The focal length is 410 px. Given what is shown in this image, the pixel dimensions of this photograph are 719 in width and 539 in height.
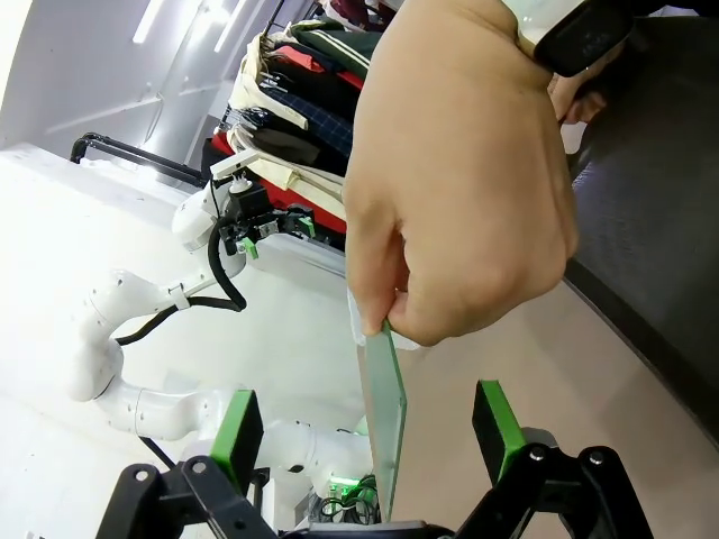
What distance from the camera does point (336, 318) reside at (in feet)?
6.30

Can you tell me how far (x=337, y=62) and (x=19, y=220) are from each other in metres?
1.72

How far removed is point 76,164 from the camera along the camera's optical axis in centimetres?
166.5

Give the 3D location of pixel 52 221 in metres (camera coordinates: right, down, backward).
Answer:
(-1.482, -0.273, -1.542)

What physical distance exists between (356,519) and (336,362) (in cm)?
123.2

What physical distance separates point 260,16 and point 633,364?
5901 millimetres

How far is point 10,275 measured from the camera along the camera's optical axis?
165.0 cm

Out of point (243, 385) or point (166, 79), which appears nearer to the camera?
point (243, 385)

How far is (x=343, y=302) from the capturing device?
1925mm

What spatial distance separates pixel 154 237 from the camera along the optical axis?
5.321 ft

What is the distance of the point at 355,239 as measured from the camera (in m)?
0.17

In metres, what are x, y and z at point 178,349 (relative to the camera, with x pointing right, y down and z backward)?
(-0.920, 0.360, -1.891)

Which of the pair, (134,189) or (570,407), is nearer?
(570,407)

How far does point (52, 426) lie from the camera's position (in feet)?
7.24

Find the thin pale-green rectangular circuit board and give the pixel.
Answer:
[388, 409]

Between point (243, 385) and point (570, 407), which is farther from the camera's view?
point (243, 385)

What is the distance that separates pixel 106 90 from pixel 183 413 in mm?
2659

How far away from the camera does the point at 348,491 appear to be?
0.82 metres
